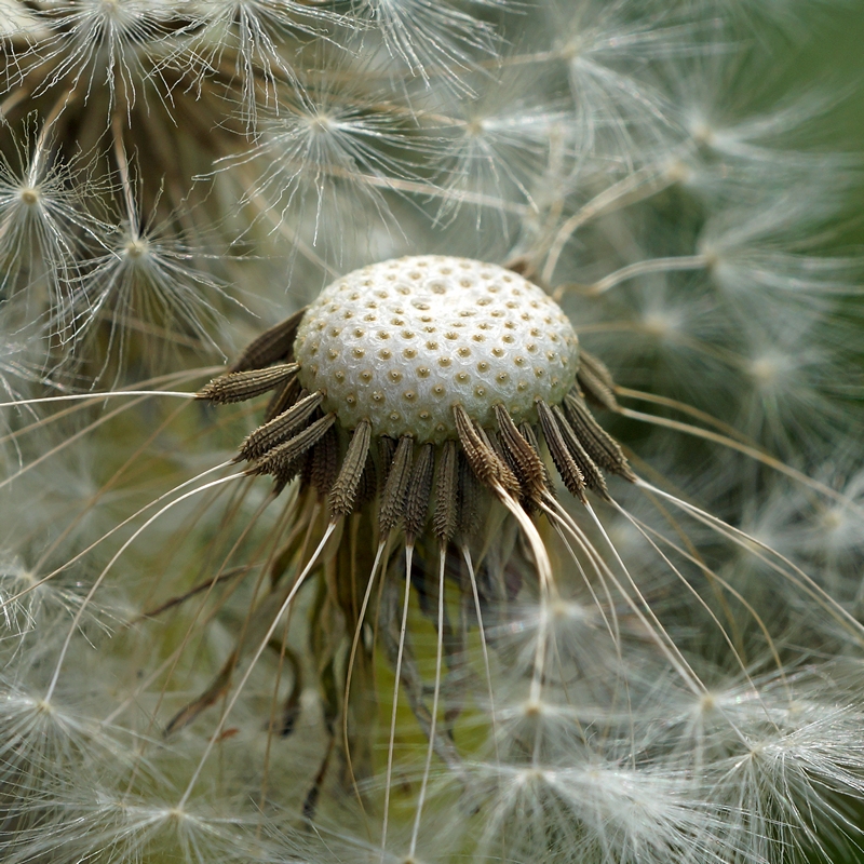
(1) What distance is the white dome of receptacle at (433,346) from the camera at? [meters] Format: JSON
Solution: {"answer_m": 0.063}
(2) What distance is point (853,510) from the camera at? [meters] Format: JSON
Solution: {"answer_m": 0.079}
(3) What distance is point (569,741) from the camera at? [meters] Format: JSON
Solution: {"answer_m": 0.066}
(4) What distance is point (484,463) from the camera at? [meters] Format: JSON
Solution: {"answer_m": 0.062}
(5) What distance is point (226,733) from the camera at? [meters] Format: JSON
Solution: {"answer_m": 0.072}
